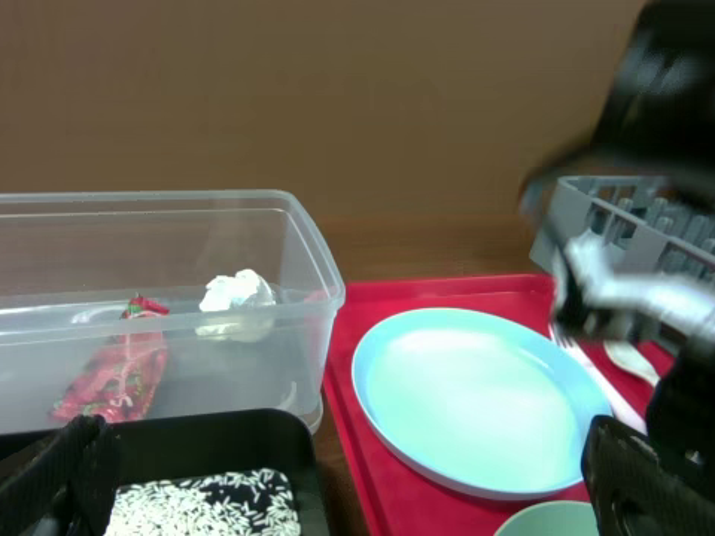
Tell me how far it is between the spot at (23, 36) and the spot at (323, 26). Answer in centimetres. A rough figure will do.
30

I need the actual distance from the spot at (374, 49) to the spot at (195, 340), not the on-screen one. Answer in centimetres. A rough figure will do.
43

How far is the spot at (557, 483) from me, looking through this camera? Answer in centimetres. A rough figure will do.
29

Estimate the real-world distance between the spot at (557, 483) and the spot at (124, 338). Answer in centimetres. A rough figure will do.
26

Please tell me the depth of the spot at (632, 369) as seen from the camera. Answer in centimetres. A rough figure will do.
40

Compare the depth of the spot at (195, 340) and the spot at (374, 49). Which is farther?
spot at (374, 49)

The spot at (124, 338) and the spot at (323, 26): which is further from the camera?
spot at (323, 26)

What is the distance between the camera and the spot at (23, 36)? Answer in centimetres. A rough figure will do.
45

